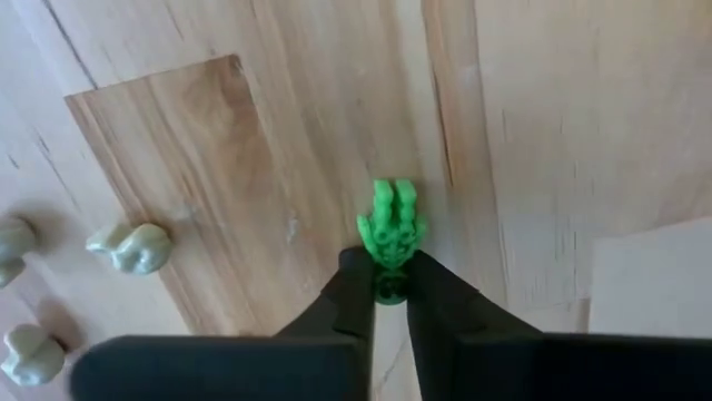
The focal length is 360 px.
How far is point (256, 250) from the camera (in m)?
0.106
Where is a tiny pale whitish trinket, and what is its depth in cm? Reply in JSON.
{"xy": [137, 248], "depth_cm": 9.7}
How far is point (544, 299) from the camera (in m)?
0.121
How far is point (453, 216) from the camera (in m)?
0.106
